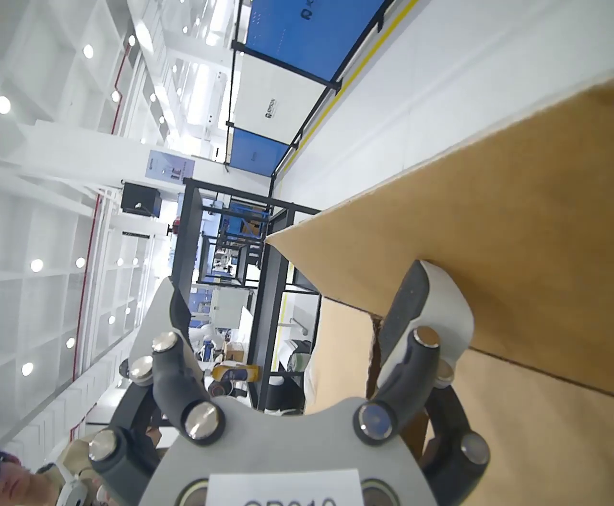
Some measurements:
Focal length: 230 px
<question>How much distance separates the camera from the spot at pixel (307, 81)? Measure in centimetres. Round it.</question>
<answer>about 258 cm</answer>
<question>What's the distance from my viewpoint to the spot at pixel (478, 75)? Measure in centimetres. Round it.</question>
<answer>about 102 cm</answer>
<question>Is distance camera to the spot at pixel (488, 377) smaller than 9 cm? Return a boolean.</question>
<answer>false</answer>
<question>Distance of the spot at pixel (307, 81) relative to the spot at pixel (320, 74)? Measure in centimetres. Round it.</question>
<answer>about 18 cm</answer>
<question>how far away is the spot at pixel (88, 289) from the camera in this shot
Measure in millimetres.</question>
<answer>about 4434 mm</answer>
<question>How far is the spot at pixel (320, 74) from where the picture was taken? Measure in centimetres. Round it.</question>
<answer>about 247 cm</answer>
